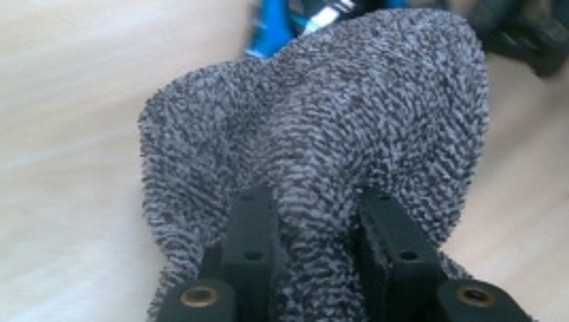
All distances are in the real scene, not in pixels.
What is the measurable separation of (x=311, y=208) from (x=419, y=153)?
31mm

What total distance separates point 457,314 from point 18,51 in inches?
7.21

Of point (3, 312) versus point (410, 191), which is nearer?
point (410, 191)

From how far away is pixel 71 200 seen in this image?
157mm

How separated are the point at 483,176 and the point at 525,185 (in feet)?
0.073

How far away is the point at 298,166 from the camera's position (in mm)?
89

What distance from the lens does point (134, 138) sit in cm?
17.4

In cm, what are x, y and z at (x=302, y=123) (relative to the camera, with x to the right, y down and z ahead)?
(0.4, -0.7, 9.4)

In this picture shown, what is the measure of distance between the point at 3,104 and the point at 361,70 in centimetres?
13.7

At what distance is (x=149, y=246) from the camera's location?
0.157m

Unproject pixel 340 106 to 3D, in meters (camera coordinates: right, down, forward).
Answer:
(0.011, -0.011, 0.095)

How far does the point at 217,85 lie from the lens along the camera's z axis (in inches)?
4.47

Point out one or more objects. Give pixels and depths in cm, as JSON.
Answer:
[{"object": "grey knitted cloth", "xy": [328, 153], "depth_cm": 9.1}]

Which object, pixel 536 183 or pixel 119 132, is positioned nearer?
pixel 119 132

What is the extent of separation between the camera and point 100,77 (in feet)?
0.598

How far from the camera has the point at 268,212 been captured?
0.267ft

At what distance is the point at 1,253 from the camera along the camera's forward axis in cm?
14.4
